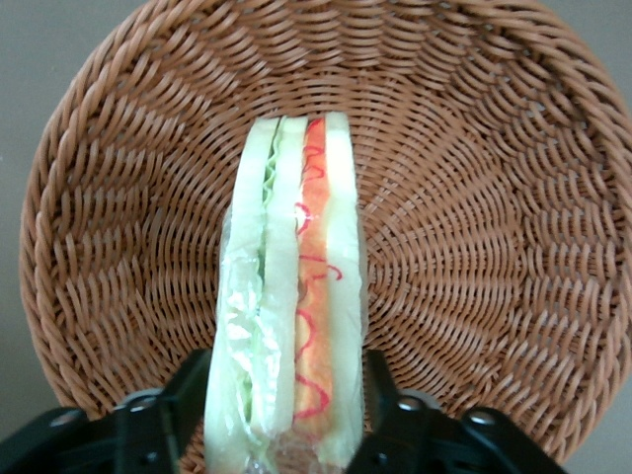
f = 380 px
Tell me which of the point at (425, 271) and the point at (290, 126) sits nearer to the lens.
The point at (290, 126)
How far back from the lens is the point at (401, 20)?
17.3cm
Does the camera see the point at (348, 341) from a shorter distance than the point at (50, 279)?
Yes
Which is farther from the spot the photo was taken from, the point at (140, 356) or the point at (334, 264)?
The point at (140, 356)
